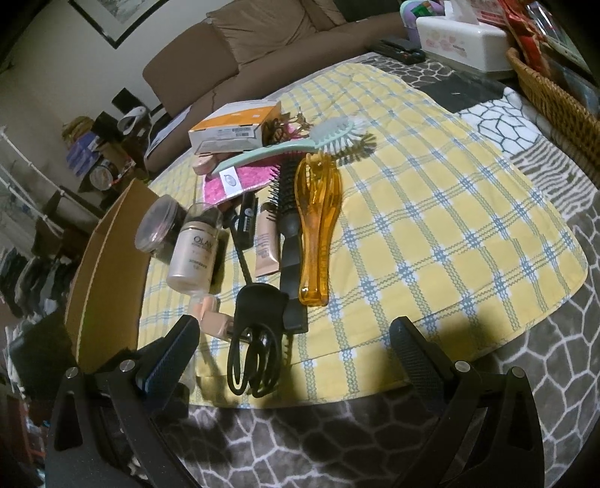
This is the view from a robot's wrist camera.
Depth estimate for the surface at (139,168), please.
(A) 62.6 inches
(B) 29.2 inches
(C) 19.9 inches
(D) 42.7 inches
D
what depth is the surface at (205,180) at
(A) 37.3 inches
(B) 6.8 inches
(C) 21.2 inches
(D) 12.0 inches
D
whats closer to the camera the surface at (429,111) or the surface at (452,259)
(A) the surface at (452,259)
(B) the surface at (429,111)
A
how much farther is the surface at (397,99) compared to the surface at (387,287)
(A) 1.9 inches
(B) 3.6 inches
B
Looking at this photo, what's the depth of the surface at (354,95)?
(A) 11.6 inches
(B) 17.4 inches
A
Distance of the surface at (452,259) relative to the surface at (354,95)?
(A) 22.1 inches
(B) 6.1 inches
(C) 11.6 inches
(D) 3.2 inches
C
